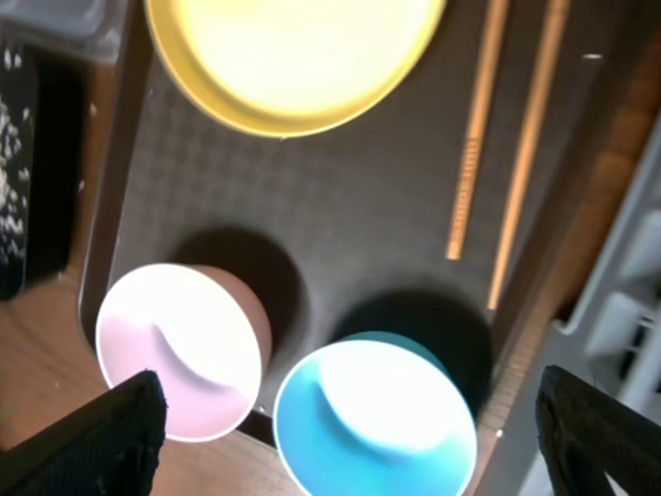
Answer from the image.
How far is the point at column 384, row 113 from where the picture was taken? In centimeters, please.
27 centimeters

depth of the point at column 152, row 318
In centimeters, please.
33 centimeters

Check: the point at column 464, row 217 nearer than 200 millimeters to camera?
nope

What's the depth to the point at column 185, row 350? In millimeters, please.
335 millimeters

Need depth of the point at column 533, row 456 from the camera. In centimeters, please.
23 centimeters

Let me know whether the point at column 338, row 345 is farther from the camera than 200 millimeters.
yep

